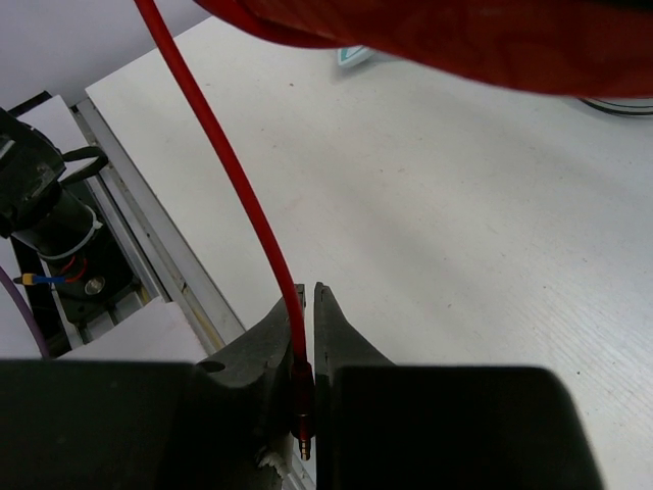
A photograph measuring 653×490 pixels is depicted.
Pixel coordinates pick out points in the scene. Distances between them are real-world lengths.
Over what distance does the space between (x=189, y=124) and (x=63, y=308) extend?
0.825 feet

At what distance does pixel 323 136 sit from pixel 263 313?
20.6 cm

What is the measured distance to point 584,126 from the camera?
37.0 cm

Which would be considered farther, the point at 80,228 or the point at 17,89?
the point at 17,89

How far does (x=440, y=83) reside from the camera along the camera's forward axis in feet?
1.44

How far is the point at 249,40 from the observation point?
21.96 inches

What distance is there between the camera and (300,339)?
99 mm

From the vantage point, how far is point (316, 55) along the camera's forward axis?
1.666 ft

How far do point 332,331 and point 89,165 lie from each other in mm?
443

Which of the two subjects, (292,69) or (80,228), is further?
(292,69)

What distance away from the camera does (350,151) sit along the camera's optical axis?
1.344ft

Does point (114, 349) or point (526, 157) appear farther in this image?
point (526, 157)

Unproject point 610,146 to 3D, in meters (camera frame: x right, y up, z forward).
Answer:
(0.253, 0.093, 0.352)

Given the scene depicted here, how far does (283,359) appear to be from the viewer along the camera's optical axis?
0.268ft

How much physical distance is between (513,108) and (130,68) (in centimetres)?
52.5

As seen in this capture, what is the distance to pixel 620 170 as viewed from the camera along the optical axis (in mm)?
337

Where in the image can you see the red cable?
[231, 166]

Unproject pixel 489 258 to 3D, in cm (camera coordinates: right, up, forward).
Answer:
(13.0, -0.6, 31.9)
